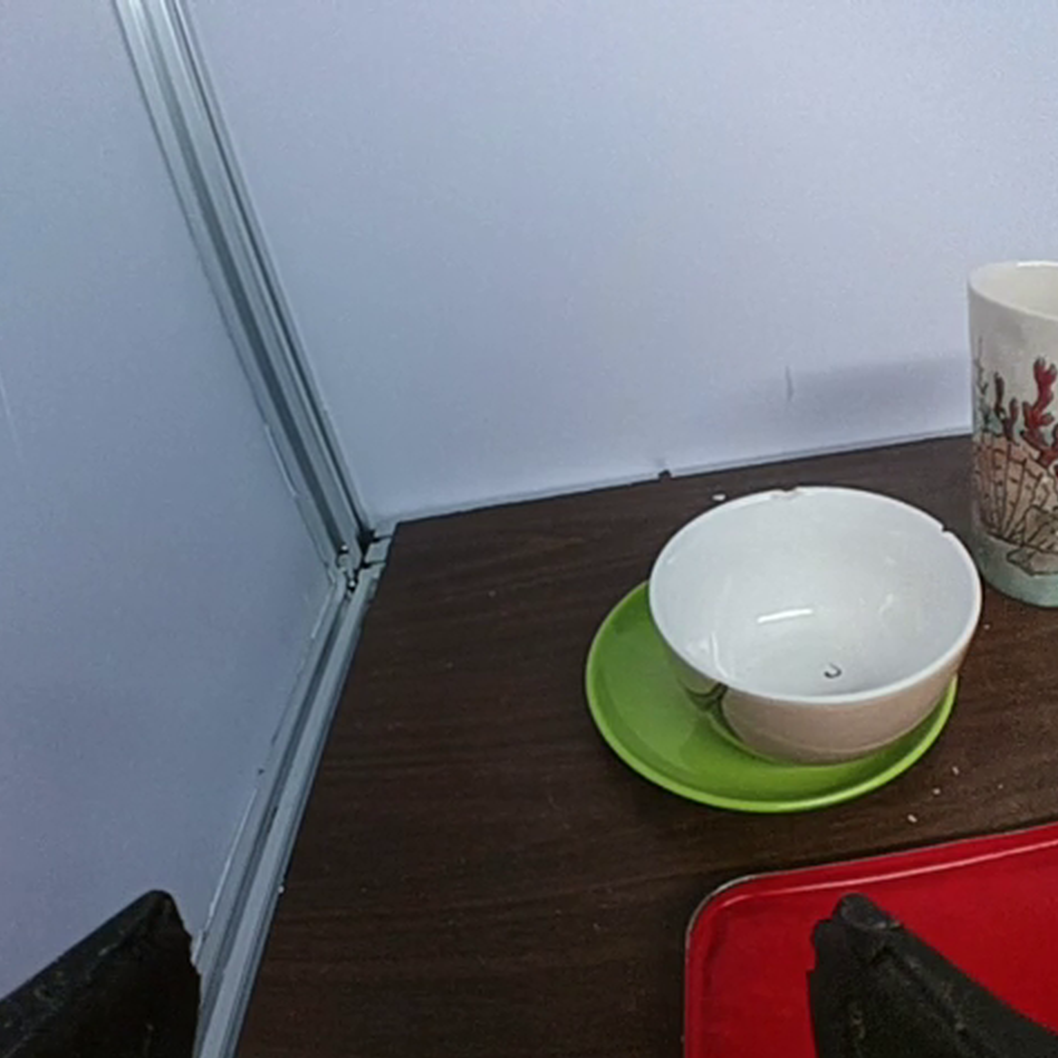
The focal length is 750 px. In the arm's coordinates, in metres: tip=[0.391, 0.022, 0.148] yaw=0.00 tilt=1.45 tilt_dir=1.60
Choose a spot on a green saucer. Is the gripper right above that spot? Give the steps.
Green saucer: at (650, 724)
Spot straight below the gripper: below the image
Offset right in the image: about 0.031 m
Offset up in the image: about 0.156 m
Image right, in the arm's axes = (cos(yaw), sin(yaw)) = (cos(0.00), sin(0.00)) = (1.000, 0.000)
Image up, in the arm's axes = (-sin(yaw), cos(yaw)) = (0.000, 1.000)
Move = offset right * image right + offset up * image up = 0.031 * (1.000, 0.000) + 0.156 * (0.000, 1.000) = (0.031, 0.156) m
New position = tip + move = (0.391, 0.022) + (0.031, 0.156) = (0.422, 0.178) m
Length of the move = sqrt(0.031^2 + 0.156^2) = 0.159 m
Lined up (within 0.02 m)? 0.159 >= 0.02, so no
